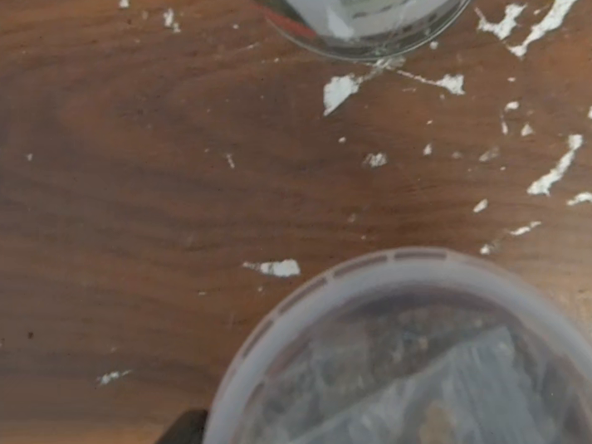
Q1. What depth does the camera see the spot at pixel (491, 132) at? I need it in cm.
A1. 14.5 centimeters.

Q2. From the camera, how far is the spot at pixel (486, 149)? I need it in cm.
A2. 14.6 centimeters.

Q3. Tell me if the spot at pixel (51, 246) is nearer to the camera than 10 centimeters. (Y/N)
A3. N.

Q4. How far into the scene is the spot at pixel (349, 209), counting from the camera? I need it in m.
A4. 0.155 meters.

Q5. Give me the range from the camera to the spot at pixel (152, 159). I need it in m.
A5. 0.164 meters.

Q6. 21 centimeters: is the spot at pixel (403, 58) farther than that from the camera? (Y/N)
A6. N.

